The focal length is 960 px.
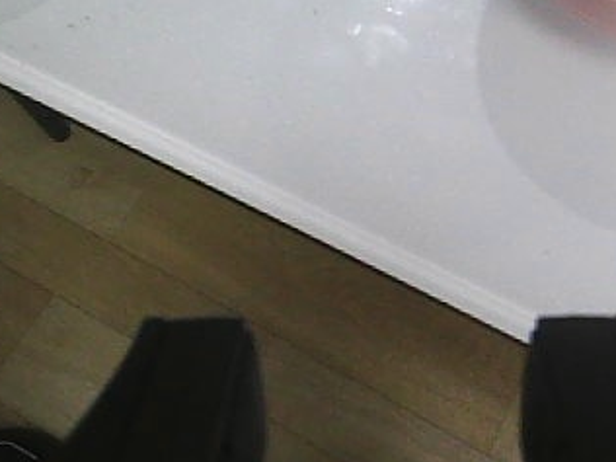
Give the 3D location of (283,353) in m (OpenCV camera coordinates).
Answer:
(-0.027, 0.137, 1.106)

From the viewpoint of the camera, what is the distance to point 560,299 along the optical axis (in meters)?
0.32

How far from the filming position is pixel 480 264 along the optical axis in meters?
0.32

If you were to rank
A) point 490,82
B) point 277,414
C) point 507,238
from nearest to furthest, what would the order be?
point 507,238, point 490,82, point 277,414

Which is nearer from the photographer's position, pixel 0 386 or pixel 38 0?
pixel 38 0

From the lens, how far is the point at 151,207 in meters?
1.17

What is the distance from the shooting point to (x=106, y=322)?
112.3 cm

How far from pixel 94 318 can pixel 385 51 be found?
2.738 ft

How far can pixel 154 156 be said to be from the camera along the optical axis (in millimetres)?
345

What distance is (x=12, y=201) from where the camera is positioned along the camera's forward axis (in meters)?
1.18

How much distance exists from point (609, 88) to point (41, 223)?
92.7 centimetres

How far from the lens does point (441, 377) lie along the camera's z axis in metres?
1.08

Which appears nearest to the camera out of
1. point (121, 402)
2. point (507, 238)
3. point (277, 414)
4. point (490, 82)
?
point (121, 402)

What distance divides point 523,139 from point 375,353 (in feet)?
2.56

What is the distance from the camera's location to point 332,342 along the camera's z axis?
1106 millimetres

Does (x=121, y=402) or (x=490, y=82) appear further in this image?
(x=490, y=82)

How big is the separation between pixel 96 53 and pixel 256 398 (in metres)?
0.27

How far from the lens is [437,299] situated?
0.32 meters

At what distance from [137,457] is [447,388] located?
101.9 cm

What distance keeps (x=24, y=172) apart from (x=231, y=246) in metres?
0.27

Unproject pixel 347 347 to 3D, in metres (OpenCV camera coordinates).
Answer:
(0.046, 0.131, 1.102)

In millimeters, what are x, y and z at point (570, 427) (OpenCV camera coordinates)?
(25, 18, 92)

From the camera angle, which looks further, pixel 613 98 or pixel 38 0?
pixel 38 0
